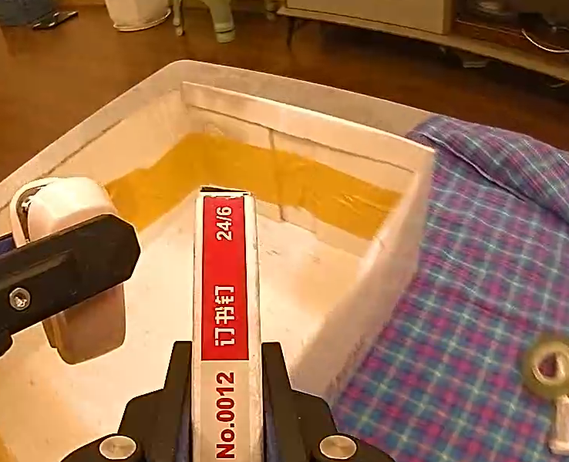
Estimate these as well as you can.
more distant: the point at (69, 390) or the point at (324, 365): The point at (69, 390)
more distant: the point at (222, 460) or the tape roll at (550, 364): The tape roll at (550, 364)
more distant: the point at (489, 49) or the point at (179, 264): The point at (489, 49)
